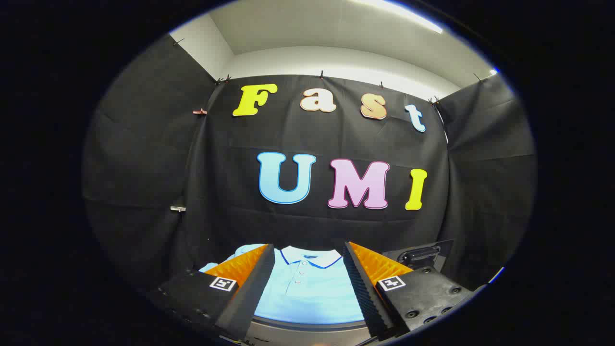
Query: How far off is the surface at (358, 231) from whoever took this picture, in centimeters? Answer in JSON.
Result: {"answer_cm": 84.8}
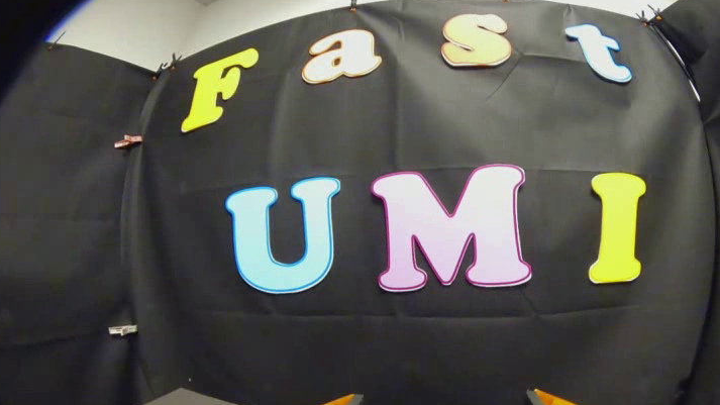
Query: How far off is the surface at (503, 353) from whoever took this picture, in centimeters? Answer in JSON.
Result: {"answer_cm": 64.9}
